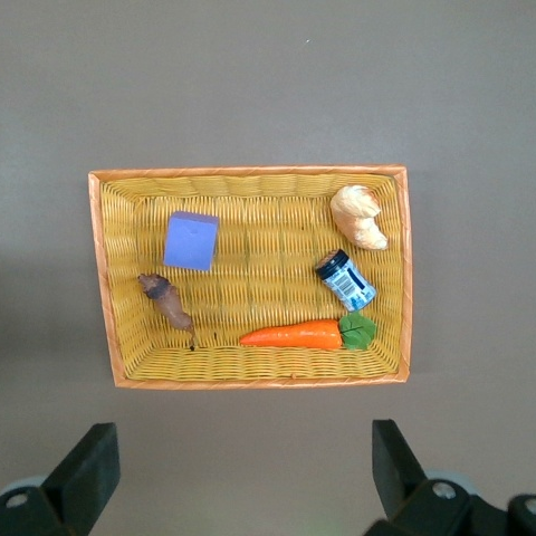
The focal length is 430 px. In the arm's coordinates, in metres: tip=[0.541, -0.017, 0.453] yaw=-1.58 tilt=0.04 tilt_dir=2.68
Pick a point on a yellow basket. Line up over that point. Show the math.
Yellow basket: pixel (250, 175)
Spot straight below the gripper: (269, 263)
Gap right in the image ≈ -0.020 m
Gap up in the image ≈ 0.117 m
Image right, in the arm's axes = (cos(yaw), sin(yaw)) = (cos(-1.58), sin(-1.58)) = (-0.009, -1.000)
Image up, in the arm's axes = (-sin(yaw), cos(yaw)) = (1.000, -0.009)
Move = gap right × image right + gap up × image up = -0.020 × (-0.009, -1.000) + 0.117 × (1.000, -0.009) = (0.117, 0.019) m
Target = tip + move = (0.541, -0.017) + (0.117, 0.019) = (0.658, 0.002) m
Length of the move = √(0.117² + 0.019²) = 0.119 m
Lined up already (within 0.02 m)? 0.119 ≥ 0.02, so no
